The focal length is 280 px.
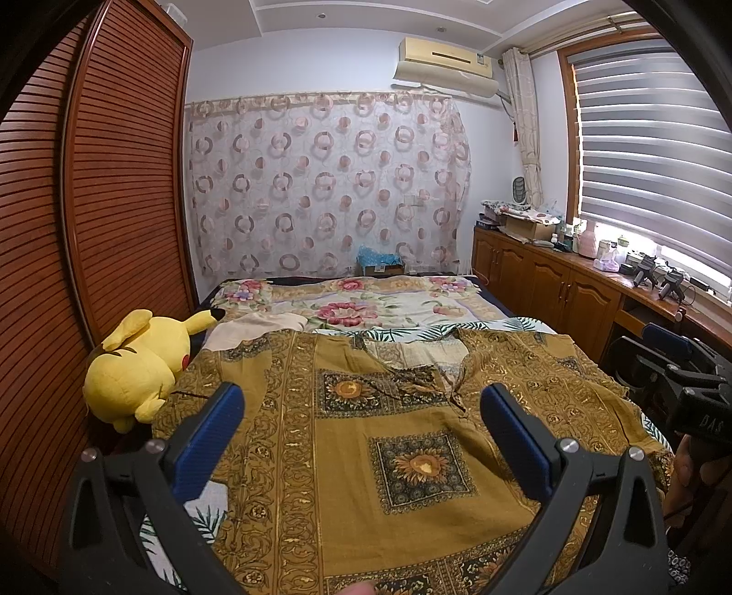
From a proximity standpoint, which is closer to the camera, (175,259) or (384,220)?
(175,259)

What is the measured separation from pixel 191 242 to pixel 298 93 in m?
1.500

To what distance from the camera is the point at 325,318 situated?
3.911ft

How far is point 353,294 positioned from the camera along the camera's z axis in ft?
4.777

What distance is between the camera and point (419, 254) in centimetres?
234.7

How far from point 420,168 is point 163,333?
6.984ft

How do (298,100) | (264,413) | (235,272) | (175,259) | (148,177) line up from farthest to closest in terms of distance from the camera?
(235,272) > (298,100) > (175,259) > (148,177) > (264,413)

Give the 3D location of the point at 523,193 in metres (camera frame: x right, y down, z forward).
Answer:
(1.435, -0.982, 2.080)

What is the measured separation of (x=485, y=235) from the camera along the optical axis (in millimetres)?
2205

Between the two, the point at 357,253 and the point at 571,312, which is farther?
the point at 357,253

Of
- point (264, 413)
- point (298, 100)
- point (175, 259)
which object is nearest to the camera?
point (264, 413)

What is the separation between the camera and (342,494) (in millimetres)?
233

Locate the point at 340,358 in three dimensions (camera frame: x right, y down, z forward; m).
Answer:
(-0.037, 0.087, 0.442)

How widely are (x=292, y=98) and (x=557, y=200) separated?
7.343 feet

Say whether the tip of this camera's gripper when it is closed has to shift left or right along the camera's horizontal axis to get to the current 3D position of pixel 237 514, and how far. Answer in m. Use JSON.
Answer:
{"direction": "left", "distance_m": 0.122}

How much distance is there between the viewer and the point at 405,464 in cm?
26.1

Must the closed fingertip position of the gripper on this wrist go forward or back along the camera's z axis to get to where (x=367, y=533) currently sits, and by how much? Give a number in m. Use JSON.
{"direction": "forward", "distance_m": 0.062}

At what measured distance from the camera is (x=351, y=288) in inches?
59.79

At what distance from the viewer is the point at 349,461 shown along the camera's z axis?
27.2 cm

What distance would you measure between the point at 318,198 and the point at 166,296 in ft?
4.686

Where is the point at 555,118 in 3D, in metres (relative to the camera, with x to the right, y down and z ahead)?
(1.527, -1.474, 1.467)

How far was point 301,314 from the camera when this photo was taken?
1.265 meters

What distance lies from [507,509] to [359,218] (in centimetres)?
218.8

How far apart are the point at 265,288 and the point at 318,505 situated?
4.476 ft

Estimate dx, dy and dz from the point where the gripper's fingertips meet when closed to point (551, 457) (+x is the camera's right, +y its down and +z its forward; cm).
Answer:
(5.5, 1.0, -7.2)

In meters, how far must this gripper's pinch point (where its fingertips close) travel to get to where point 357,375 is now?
0.290

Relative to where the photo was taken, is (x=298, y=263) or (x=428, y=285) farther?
(x=298, y=263)
